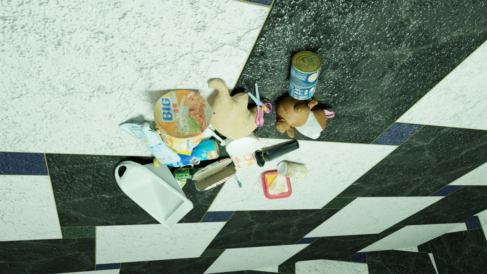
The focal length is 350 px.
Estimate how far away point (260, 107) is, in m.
0.984
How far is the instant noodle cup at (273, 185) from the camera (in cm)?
146.0
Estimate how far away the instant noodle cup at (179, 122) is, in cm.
95.6
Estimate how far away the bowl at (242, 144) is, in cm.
114.1
